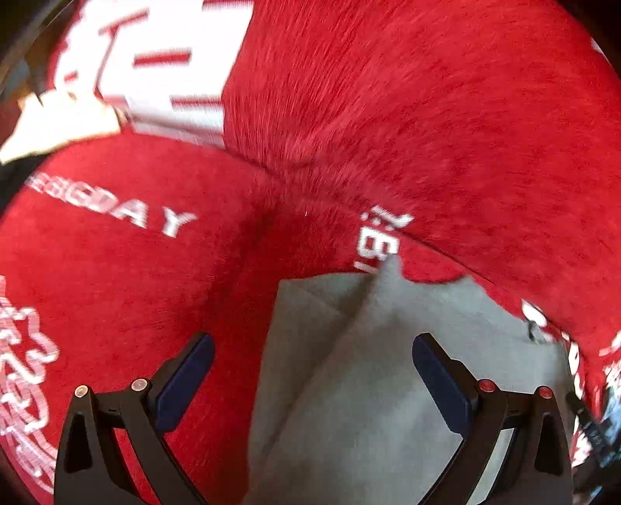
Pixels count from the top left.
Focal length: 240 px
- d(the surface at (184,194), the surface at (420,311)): 9.0 inches
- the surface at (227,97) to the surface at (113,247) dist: 6.2 inches
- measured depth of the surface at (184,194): 7.6 inches
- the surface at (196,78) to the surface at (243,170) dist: 4.5 inches
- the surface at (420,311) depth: 6.9 inches
